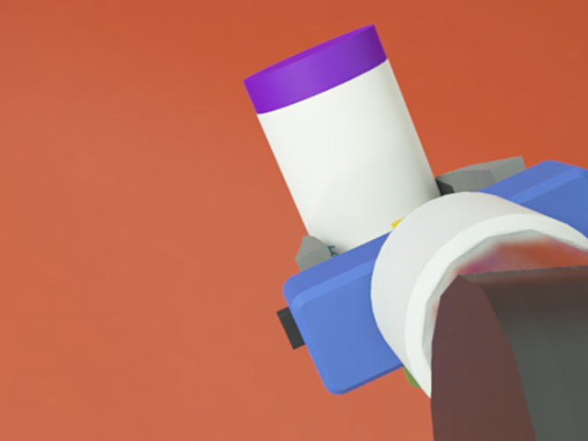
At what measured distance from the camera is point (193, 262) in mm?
1609

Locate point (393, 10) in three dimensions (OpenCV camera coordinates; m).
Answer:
(0.246, -0.518, 2.012)

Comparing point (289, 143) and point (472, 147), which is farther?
point (472, 147)

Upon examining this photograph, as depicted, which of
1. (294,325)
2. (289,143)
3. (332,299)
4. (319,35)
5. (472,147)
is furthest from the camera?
(319,35)

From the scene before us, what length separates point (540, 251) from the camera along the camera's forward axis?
18.6 centimetres

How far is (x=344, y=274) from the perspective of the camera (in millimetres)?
249

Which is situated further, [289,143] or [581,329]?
[289,143]

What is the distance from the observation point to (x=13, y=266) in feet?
5.235

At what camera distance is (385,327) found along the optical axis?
0.767 feet

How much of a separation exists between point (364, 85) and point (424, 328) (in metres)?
0.140

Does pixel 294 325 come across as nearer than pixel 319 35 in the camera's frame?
Yes

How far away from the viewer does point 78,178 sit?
5.627 feet

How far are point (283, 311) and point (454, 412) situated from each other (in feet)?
0.414

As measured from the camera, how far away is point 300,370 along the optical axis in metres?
1.487

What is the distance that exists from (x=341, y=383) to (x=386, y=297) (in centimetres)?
4.0

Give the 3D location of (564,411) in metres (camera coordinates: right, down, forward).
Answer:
(0.037, 0.026, 0.112)

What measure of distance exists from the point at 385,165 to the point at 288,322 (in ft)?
0.283

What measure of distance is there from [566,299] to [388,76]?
216 millimetres

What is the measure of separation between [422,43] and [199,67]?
0.533 meters

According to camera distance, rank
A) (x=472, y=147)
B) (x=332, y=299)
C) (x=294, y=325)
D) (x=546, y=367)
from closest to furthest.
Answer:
(x=546, y=367) < (x=332, y=299) < (x=294, y=325) < (x=472, y=147)

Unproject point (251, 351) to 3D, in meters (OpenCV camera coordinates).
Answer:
(-0.079, 0.242, 1.507)

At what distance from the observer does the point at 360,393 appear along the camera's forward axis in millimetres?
1465

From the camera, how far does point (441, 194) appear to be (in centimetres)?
35.7
